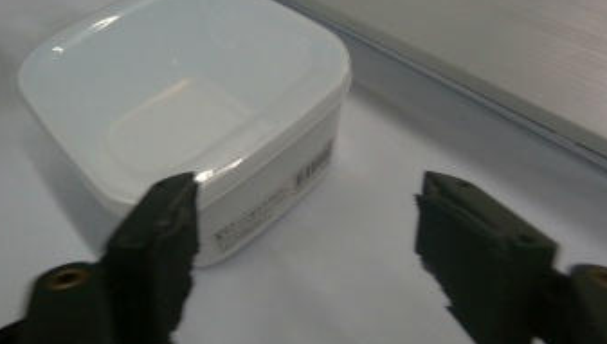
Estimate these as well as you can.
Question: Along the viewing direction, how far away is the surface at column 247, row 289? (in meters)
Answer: approx. 0.168 m

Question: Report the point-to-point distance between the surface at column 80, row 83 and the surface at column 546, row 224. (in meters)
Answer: approx. 0.213 m

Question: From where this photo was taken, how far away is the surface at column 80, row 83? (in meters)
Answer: approx. 0.158 m

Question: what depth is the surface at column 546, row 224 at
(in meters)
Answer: approx. 0.183 m

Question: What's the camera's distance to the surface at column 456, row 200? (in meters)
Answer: approx. 0.085 m

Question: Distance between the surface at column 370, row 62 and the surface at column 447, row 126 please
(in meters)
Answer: approx. 0.067 m

